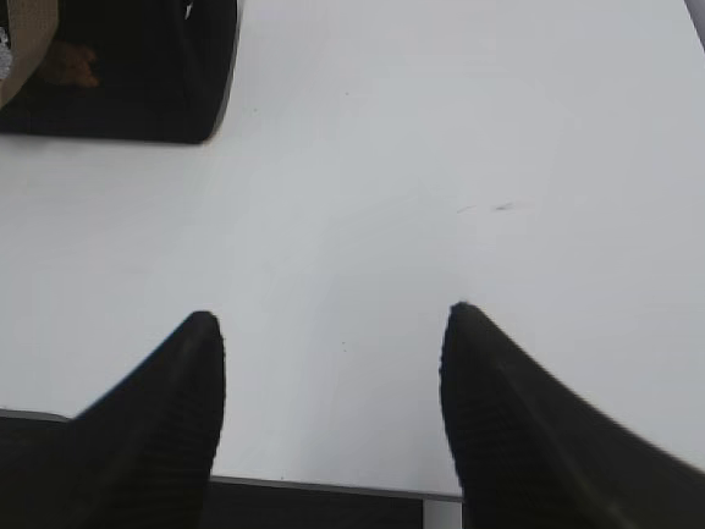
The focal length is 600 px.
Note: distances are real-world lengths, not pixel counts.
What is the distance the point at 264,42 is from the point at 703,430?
40.2 cm

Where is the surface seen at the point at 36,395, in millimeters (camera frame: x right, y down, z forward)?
(-173, 71, 332)

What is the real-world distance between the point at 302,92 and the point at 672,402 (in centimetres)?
31.8

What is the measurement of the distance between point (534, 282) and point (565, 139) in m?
0.125

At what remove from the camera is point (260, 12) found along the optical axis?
1.626ft

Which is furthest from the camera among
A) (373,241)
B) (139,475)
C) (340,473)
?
(373,241)

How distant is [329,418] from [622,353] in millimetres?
174

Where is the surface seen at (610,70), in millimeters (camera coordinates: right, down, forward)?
(203, -154, 473)

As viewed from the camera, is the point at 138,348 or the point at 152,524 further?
the point at 138,348

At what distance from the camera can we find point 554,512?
7.1 cm

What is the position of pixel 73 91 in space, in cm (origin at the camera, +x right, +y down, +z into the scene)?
(-18.1, -11.3, 38.4)

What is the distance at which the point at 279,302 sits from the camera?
0.364 metres

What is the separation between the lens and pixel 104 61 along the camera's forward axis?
1.204 ft

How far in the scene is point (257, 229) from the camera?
0.390 m

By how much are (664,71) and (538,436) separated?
486 millimetres

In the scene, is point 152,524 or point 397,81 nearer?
point 152,524

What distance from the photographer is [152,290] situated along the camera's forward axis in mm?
366

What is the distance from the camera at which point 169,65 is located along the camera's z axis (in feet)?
1.212

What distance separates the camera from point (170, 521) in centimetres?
8.6

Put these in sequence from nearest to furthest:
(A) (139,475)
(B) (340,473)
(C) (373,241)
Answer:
(A) (139,475), (B) (340,473), (C) (373,241)

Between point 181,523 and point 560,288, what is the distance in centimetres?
32.3

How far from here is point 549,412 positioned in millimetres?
84

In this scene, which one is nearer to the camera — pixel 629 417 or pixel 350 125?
pixel 629 417
